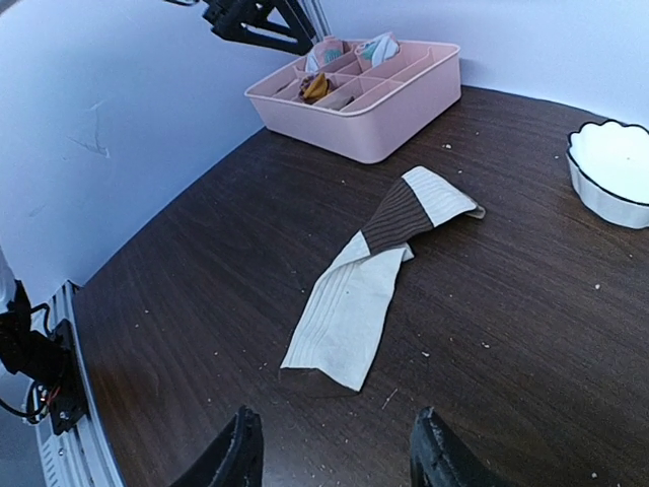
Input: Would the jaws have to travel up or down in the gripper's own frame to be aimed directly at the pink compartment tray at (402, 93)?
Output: up
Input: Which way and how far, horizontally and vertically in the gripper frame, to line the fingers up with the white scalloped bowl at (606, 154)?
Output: right by 12.0 in / up by 2.4 in
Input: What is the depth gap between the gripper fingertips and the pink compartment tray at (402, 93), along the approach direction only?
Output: roughly 14.1 in
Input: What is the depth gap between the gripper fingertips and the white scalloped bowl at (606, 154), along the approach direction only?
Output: roughly 9.5 in
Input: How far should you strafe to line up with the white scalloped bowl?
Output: right by 12.0 in
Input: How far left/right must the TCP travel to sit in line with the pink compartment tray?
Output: right by 3.3 in
